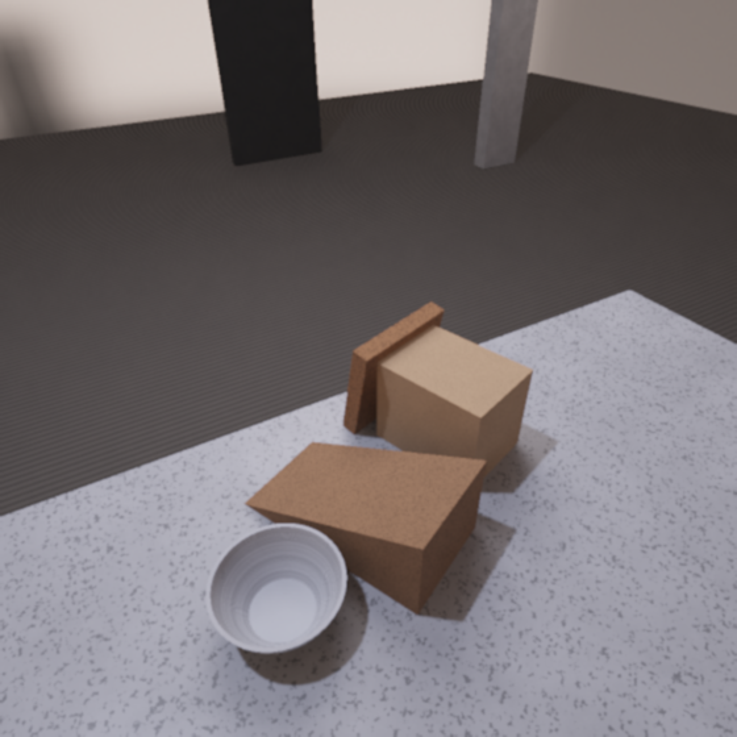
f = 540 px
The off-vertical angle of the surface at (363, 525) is 65°.
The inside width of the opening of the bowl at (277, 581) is 8cm.
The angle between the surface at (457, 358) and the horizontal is 0°.
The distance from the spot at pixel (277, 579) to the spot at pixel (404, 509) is 10cm.
